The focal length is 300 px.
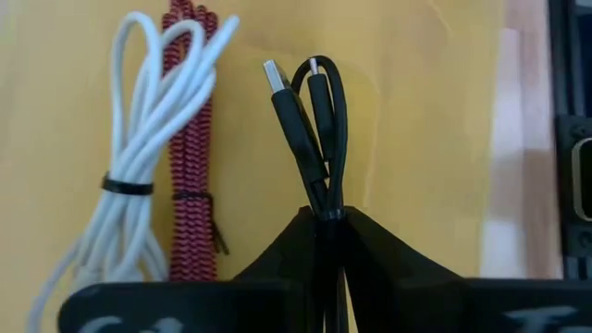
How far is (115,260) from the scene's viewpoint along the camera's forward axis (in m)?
0.092

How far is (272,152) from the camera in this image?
13.8 cm

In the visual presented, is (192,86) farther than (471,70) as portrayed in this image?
No

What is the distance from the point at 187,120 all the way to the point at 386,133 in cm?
9.8

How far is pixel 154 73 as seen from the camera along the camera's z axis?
0.092 m

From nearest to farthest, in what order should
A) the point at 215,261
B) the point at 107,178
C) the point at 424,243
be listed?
1. the point at 107,178
2. the point at 215,261
3. the point at 424,243

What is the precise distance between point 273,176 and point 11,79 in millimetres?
118

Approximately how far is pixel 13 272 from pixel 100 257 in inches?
2.39

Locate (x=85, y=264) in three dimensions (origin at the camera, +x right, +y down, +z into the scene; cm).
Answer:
(-6.5, 2.9, 9.0)

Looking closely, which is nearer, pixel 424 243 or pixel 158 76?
pixel 158 76

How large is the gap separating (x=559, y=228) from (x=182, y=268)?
19.7 cm

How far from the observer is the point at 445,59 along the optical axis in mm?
165

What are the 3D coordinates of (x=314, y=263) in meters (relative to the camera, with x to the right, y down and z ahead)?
(0.004, 0.024, 0.076)

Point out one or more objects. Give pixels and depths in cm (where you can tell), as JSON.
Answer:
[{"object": "tray floor", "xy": [416, 111], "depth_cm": 15.7}, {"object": "dark red cable", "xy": [190, 157]}, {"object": "white cable", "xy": [130, 186]}, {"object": "black USB-C cable", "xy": [314, 121]}]

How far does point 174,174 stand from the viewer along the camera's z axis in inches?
4.42

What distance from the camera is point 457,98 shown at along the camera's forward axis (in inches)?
6.42

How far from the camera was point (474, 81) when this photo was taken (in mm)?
167

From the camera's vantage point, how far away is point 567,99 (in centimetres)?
17.5
